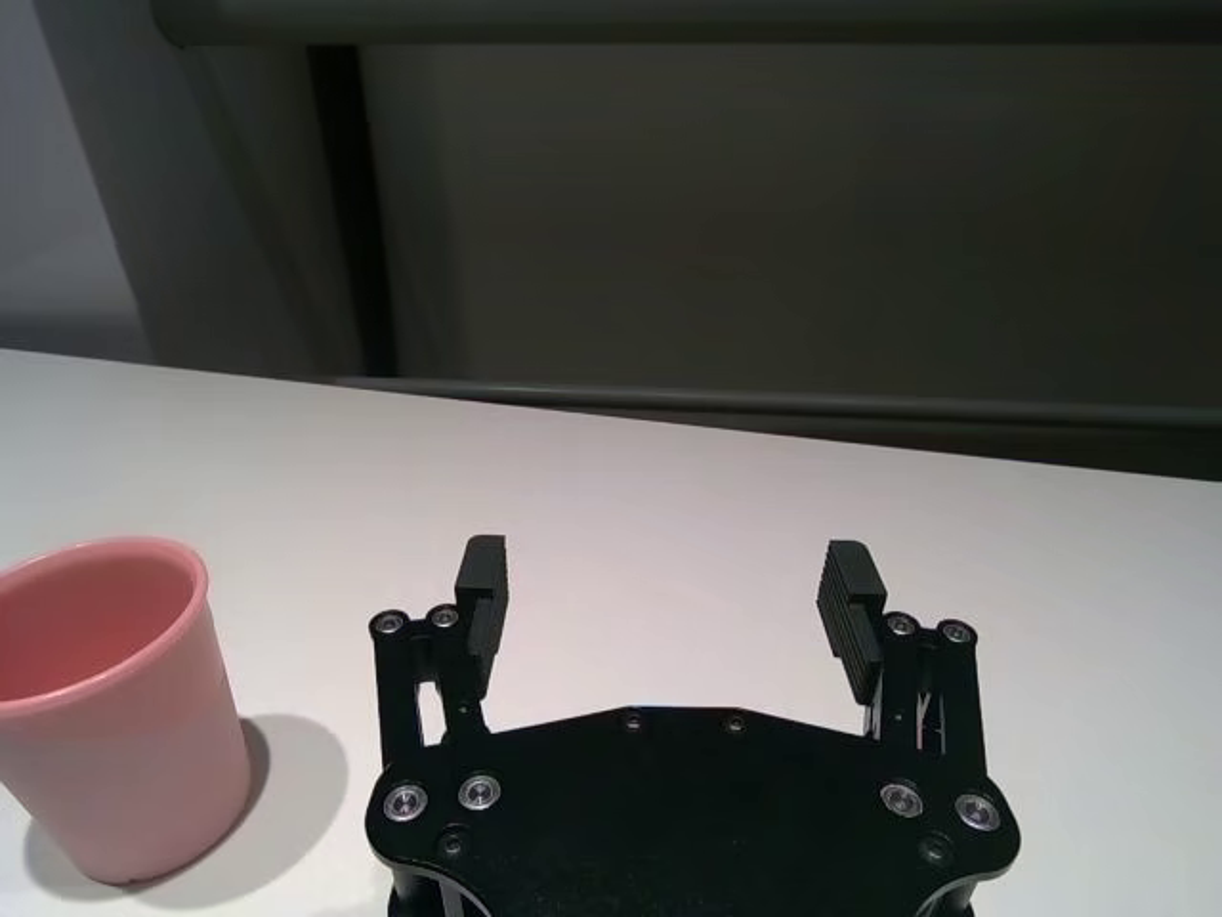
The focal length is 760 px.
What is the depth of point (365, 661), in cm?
29.7
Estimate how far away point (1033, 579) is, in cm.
33.7
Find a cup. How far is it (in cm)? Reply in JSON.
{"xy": [113, 707], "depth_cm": 18.6}
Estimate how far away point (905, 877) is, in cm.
9.6
